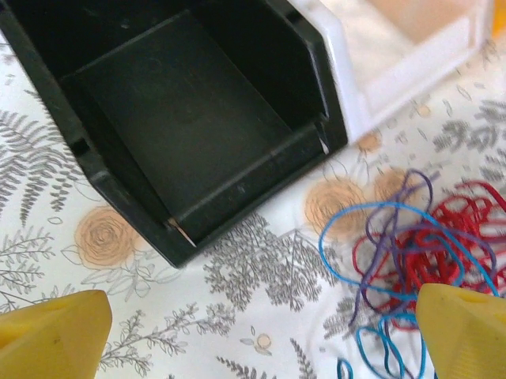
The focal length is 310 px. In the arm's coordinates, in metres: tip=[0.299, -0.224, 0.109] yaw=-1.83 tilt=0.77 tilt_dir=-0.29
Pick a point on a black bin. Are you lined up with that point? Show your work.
Black bin: pixel (174, 118)
Where the gripper would land if it went straight down: (257, 297)
Offset right in the picture: about -0.055 m
Offset up in the picture: about 0.119 m
Picture right, in the arm's axes = (cos(yaw), sin(yaw)) = (cos(-1.83), sin(-1.83)) = (-0.256, -0.967)
Picture up, in the arm's axes = (-sin(yaw), cos(yaw)) = (0.967, -0.256)
Move = offset right * picture right + offset up * picture up = -0.055 * (-0.256, -0.967) + 0.119 * (0.967, -0.256) = (0.129, 0.023) m
Target = tip + move = (0.299, -0.224) + (0.129, 0.023) = (0.428, -0.201) m
Distance to move = sqrt(0.129^2 + 0.023^2) = 0.131 m
Lined up (within 0.02 m)? 0.131 >= 0.02, so no
